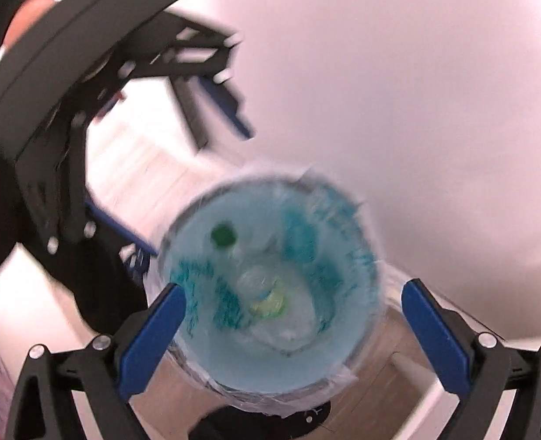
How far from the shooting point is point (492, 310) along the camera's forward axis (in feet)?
1.311

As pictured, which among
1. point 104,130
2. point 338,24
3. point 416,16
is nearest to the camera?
point 416,16

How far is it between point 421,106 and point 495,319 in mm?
497

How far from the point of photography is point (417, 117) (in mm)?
278

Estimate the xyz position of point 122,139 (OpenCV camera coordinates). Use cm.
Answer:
(-54.6, -28.9, 84.5)

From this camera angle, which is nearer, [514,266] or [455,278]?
[514,266]

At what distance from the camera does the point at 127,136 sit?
0.845 metres

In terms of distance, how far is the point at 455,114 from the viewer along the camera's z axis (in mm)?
235

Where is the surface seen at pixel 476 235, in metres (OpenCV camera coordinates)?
(0.323, 0.026, 0.333)

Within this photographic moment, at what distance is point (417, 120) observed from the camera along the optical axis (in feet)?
0.923

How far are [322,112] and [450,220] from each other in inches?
10.41

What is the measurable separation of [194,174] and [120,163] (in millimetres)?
319

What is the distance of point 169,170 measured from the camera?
76.1 cm

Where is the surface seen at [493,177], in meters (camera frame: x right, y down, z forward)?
(0.275, -0.052, 0.245)

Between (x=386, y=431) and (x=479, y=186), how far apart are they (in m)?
0.618

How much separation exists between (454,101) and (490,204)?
158 mm

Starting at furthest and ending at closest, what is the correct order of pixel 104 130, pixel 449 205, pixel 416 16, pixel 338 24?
pixel 104 130
pixel 449 205
pixel 338 24
pixel 416 16

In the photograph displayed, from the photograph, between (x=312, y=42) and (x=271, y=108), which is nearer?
(x=312, y=42)

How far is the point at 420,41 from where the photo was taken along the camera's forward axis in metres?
0.195

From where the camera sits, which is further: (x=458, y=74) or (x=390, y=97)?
(x=390, y=97)

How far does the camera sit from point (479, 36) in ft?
0.468

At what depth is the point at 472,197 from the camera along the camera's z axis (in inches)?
11.66

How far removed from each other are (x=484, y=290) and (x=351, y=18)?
1.698 feet
